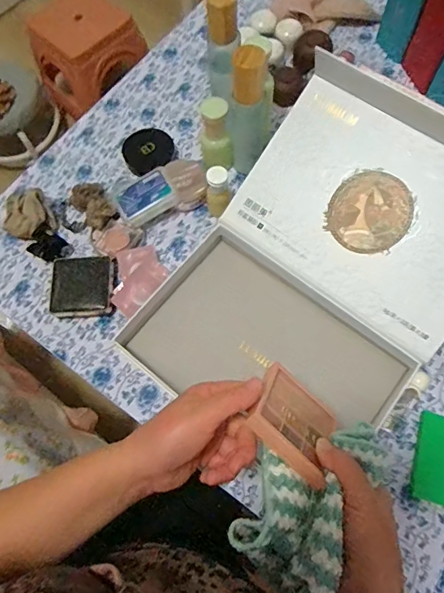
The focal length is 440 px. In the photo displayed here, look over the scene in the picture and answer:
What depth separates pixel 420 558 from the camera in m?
0.441

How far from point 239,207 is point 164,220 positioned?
0.116m

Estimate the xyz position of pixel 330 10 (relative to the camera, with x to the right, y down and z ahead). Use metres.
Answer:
(0.172, -0.455, 0.696)

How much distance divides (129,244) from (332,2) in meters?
0.519

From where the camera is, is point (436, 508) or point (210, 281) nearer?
point (436, 508)

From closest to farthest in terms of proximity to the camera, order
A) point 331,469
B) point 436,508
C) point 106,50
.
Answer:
point 331,469 → point 436,508 → point 106,50

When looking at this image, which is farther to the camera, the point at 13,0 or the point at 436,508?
the point at 13,0

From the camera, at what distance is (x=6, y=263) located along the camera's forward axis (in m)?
0.574

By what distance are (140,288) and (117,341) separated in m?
0.075

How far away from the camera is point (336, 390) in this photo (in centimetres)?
51.6

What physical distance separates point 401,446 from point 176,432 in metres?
0.293

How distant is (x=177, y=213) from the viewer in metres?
0.592

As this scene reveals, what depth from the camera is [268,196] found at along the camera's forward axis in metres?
0.516

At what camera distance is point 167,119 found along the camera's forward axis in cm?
65.2

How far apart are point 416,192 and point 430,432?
260mm

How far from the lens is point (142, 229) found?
0.576 metres

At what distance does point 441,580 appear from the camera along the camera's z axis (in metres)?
0.435

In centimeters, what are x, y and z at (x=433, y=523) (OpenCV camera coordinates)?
(21.8, 23.4, 45.0)

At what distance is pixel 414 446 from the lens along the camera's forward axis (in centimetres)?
47.6

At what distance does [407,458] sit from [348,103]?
392 mm

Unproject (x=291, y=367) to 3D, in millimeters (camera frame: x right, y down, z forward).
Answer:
(86, 88, 540)

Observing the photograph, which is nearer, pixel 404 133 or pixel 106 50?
pixel 404 133

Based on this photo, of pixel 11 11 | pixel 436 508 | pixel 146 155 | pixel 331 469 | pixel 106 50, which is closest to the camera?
pixel 331 469
